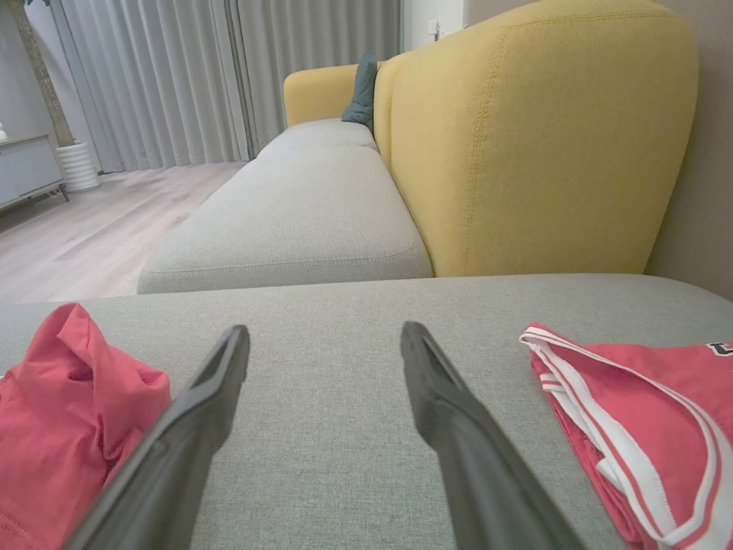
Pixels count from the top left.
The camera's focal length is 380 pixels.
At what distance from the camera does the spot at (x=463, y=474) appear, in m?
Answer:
About 0.068 metres
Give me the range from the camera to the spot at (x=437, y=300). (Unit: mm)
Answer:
About 439 millimetres
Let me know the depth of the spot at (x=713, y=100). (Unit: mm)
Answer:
About 525 millimetres
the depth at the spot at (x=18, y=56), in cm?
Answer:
About 264.1 centimetres
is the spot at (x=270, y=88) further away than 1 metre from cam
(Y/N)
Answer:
Y
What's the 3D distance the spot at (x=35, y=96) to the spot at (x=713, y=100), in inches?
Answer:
About 158.8 inches
